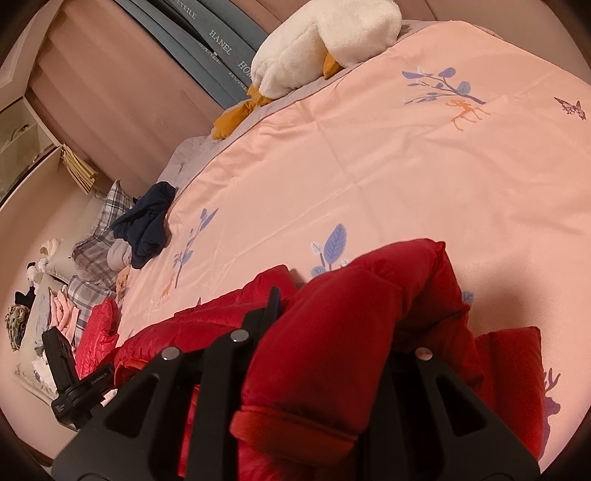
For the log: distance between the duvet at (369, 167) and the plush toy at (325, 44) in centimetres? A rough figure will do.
Close to 40 centimetres.

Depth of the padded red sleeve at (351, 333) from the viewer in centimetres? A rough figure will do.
Maybe 6 centimetres.

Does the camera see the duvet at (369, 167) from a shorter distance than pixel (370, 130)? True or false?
true

